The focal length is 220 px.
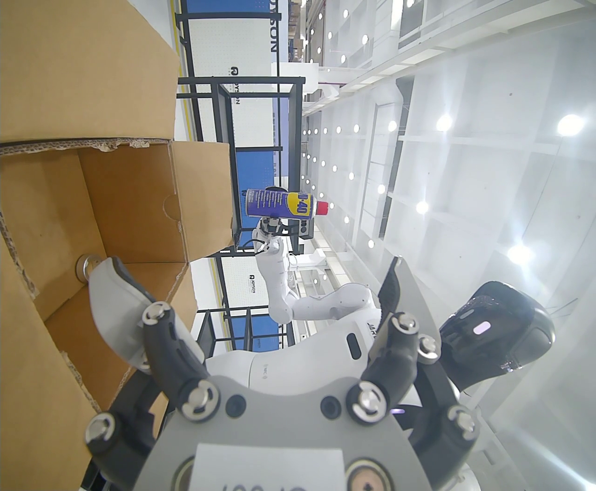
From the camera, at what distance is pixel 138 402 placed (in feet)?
0.256

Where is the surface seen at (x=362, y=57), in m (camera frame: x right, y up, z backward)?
(1.750, 4.304, -4.755)

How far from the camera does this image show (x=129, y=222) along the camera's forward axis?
0.401m

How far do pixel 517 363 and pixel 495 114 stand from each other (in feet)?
14.374

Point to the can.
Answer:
[284, 202]

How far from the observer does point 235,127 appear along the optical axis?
9.151 ft

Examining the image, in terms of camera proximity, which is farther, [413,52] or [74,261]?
[413,52]

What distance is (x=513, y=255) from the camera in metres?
3.032

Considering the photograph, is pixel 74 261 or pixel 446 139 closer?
pixel 74 261

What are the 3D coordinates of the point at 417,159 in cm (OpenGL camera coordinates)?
(263.3, 178.9, -432.4)

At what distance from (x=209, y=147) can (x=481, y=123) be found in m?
4.670

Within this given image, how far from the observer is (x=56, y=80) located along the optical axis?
125 mm

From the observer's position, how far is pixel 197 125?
9.153 ft

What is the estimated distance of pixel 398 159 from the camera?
482.0 cm

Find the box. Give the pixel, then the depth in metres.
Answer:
(134,204), 0.389 metres

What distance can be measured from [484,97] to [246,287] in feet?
15.896

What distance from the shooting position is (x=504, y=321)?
450 millimetres

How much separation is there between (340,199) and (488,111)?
12.595 feet

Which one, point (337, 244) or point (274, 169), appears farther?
point (337, 244)
